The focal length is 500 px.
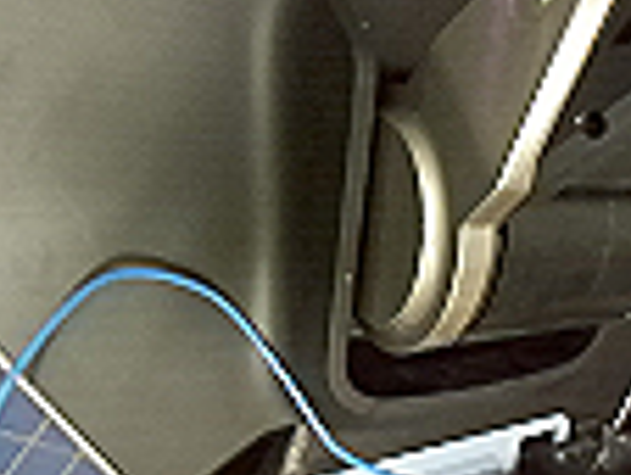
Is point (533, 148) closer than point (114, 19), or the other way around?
point (533, 148)

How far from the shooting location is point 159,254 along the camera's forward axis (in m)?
0.240

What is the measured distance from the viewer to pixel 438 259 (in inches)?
7.75

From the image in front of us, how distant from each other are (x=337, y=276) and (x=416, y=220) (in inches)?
2.08

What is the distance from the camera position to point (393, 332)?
0.745 ft

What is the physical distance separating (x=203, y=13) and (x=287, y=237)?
10.8cm

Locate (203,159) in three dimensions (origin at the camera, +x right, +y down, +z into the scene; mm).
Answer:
(-52, -37, 242)

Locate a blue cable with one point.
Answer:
(187, 282)

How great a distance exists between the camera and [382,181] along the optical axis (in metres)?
0.225

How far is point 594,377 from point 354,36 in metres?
0.314

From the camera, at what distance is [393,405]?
26.9 cm

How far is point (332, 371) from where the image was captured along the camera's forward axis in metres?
0.252

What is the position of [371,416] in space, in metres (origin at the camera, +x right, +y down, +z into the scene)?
(0.033, 0.105, 0.290)

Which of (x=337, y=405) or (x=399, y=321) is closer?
(x=399, y=321)

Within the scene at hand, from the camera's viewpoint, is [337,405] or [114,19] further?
[337,405]

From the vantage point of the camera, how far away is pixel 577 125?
157 millimetres

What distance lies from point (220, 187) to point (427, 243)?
0.347ft

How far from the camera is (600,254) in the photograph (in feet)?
0.704
